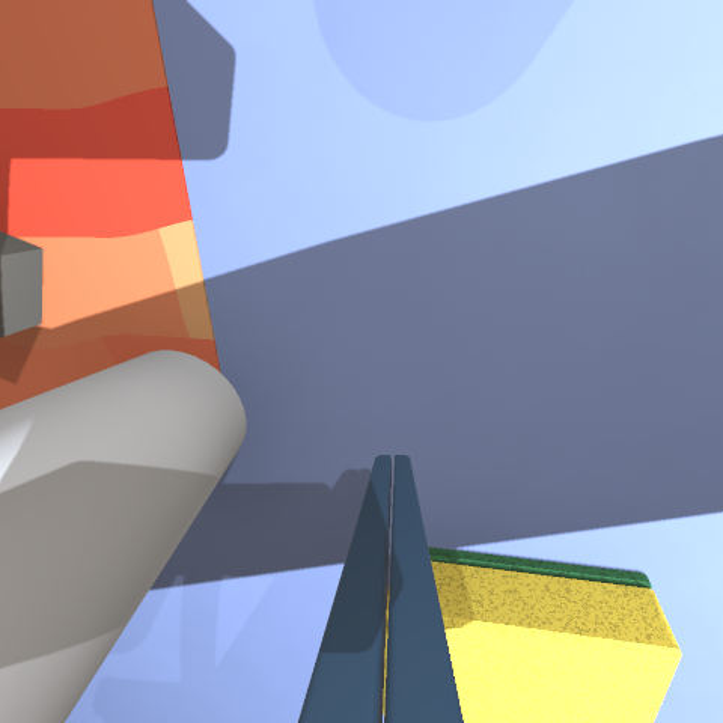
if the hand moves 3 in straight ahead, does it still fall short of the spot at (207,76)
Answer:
No
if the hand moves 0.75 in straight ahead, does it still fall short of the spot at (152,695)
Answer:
No
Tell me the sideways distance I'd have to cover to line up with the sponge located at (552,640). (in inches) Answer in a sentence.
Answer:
The side-to-side move that centers the gripper on the sponge located at (552,640) is 2.1 in to the right.
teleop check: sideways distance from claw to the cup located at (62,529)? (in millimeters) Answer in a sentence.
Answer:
The arm's lateral step to align the jaws with the cup located at (62,529) is 65 mm to the left.
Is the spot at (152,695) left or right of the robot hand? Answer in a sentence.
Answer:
To bring the tool in line with the spot at (152,695), nudge it left.
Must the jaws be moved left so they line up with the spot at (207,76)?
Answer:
Yes
